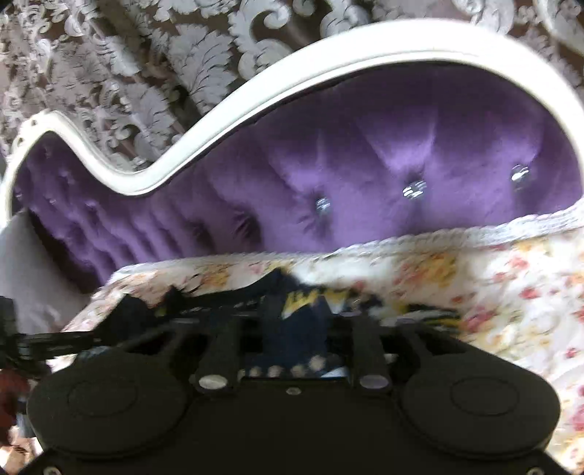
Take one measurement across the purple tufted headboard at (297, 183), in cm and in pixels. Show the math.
Actual size ≈ 15.2 cm
Edges: (285, 103), (308, 251)
Size in pixels = √((308 - 285)² + (251 - 103)²) = 150 px
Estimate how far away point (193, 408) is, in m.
0.047
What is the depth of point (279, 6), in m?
0.185
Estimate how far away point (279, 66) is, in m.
0.227
